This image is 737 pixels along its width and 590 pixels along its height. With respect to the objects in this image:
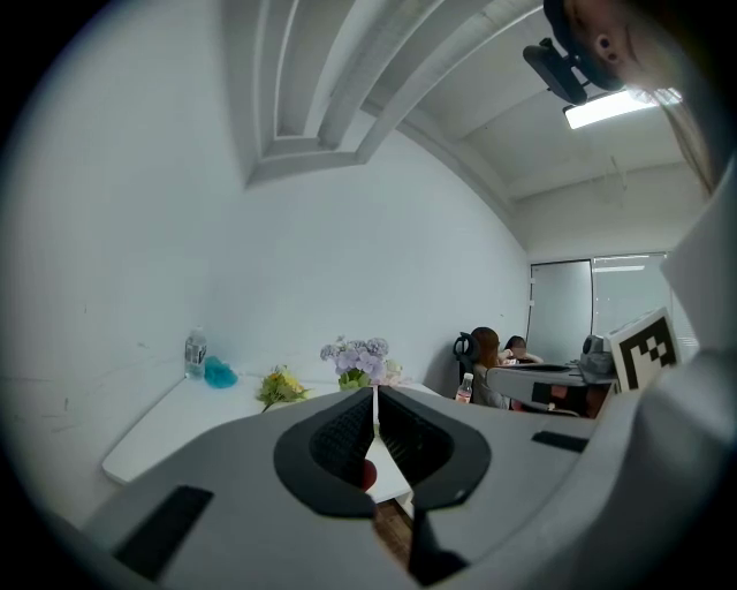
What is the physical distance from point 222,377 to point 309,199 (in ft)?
2.81

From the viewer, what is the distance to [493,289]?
4.963 ft

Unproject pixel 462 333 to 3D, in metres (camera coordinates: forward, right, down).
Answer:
(1.111, 0.622, 0.249)

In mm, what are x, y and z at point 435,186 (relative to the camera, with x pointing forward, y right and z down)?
(1166, 492, -861)

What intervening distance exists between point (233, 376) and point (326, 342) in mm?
425

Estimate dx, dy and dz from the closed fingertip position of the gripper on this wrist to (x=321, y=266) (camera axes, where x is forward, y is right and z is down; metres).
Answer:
(0.684, -0.244, -0.198)

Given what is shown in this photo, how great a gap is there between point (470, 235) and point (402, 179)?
767mm

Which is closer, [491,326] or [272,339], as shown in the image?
[272,339]

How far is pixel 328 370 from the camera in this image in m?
0.80

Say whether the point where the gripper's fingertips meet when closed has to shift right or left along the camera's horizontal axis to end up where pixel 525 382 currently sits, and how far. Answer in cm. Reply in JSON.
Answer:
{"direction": "right", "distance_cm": 13.8}

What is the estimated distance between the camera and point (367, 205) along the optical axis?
90.4 cm

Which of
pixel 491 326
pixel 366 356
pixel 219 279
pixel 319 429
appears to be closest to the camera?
pixel 319 429

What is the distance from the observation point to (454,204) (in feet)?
4.13

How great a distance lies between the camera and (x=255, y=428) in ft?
0.18

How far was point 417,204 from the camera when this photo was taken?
1067 mm

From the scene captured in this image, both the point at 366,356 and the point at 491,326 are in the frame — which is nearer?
the point at 366,356

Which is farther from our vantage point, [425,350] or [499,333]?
[499,333]

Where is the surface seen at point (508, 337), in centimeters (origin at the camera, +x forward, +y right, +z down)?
(170.1, 158.7, 46.1)

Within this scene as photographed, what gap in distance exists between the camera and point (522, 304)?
1923 millimetres

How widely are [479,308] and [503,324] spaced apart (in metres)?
0.59

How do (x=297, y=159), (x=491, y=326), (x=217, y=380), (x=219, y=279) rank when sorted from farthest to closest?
1. (x=491, y=326)
2. (x=297, y=159)
3. (x=219, y=279)
4. (x=217, y=380)

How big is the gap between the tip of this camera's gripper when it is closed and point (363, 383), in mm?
251

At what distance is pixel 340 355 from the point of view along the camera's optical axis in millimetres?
347

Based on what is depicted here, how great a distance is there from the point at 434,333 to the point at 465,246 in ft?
2.55

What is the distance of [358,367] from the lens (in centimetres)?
33.3

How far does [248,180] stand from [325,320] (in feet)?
2.54

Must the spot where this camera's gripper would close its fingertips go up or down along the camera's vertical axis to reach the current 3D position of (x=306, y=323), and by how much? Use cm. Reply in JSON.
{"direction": "down", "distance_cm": 6.4}
